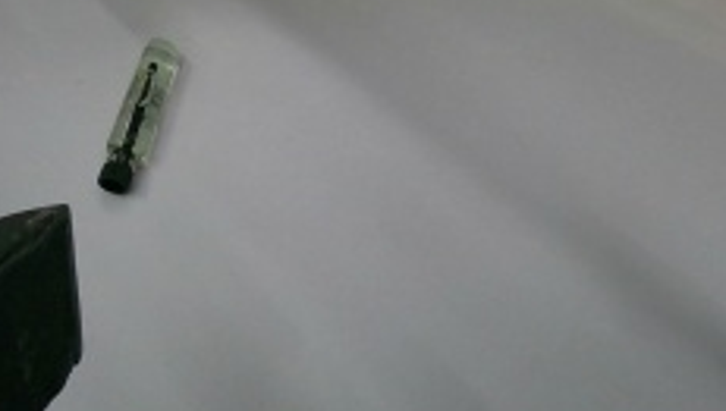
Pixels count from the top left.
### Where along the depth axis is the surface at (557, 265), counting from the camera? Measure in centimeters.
16.2 cm

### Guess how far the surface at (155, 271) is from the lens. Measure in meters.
0.167 m

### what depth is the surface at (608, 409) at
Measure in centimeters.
14.2 cm

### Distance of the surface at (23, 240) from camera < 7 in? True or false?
true

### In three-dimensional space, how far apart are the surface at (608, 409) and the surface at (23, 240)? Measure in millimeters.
116 mm

